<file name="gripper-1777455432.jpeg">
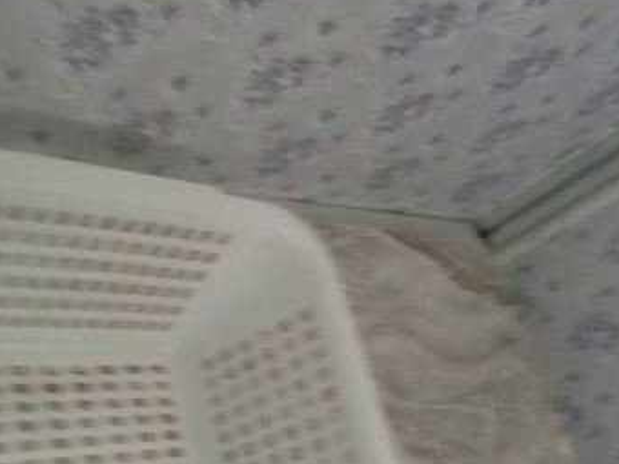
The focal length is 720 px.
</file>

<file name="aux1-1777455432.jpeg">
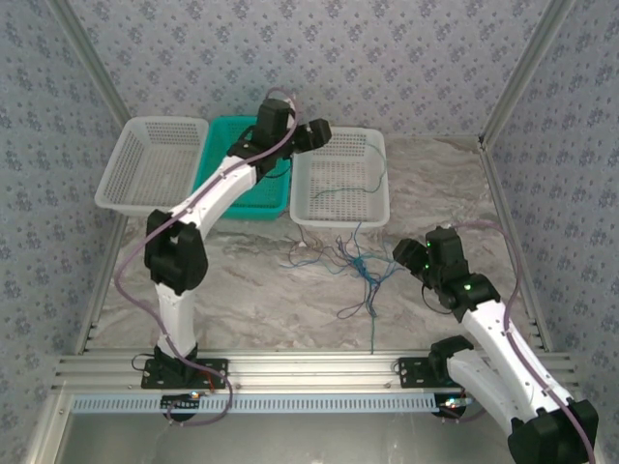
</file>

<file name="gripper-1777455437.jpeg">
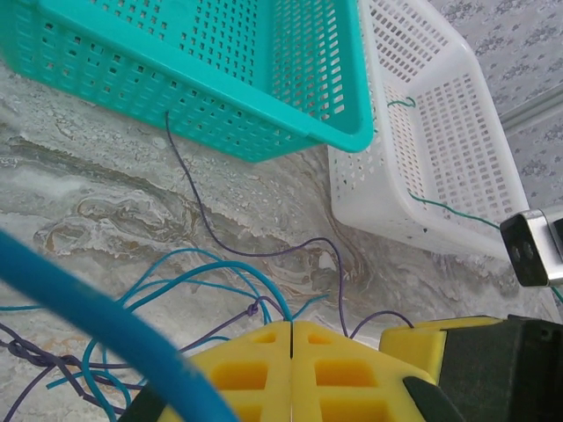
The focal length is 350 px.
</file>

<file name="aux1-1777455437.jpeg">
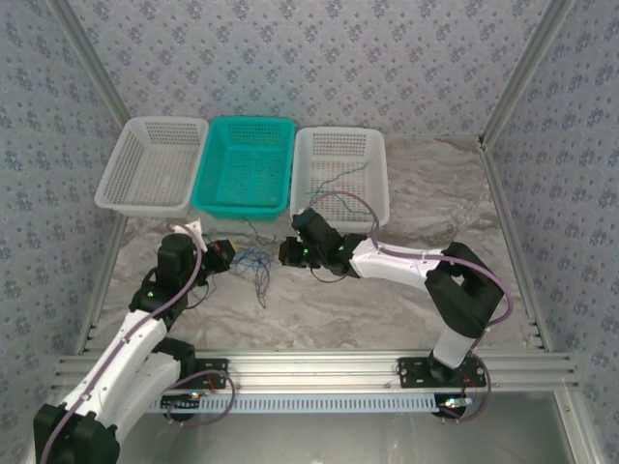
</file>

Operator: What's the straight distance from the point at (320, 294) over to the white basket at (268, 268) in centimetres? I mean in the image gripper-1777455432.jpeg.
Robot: roughly 3.1 cm
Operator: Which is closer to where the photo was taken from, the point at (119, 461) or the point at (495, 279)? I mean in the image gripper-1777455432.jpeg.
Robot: The closer one is the point at (119, 461).
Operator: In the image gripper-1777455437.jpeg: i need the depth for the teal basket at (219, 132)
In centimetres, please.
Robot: Depth: 25.3 cm.
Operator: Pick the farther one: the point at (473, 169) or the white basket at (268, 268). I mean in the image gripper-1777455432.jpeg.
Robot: That would be the point at (473, 169).
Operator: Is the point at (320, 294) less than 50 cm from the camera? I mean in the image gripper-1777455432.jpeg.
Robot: Yes.
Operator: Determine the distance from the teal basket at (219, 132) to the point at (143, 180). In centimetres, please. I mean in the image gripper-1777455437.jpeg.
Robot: Best guess: 6.4 cm.
